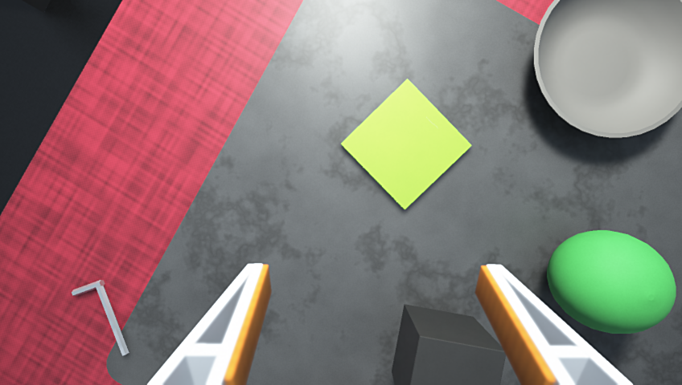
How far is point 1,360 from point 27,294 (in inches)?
2.31

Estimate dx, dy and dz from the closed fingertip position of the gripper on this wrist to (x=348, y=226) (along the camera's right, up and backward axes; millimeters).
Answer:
(-5, -1, -157)

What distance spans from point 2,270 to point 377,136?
12.33 inches

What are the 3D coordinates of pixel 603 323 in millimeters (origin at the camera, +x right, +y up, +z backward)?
(161, -81, -204)

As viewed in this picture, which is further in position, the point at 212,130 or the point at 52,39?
the point at 52,39

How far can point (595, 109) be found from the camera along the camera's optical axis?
24.8 cm

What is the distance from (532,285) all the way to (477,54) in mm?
183

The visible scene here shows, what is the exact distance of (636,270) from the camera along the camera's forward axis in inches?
7.62

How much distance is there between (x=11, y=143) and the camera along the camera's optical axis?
120.6 centimetres

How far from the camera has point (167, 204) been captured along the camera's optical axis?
260 mm

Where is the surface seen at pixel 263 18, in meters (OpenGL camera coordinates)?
(-0.059, 0.133, -0.255)

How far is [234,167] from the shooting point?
25.8cm

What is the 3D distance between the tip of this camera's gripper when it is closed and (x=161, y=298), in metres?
0.228

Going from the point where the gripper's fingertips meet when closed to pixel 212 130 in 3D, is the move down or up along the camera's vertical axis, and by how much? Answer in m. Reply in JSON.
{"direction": "up", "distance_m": 0.074}

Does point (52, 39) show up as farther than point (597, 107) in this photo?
Yes

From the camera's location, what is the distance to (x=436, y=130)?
25.0cm

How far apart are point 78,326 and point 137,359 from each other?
0.054m

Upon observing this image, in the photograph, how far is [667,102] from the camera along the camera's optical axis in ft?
0.769

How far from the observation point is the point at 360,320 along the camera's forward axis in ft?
0.854

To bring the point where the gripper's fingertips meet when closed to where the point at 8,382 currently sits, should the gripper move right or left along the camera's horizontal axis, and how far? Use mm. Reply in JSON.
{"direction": "left", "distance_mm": 276}

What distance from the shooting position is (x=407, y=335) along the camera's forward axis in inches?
9.19

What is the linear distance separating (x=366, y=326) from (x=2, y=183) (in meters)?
1.578

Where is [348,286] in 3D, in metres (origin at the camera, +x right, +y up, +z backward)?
(0.005, -0.073, -0.260)

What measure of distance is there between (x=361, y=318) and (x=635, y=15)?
30.1cm

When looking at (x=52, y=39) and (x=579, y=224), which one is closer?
(x=579, y=224)
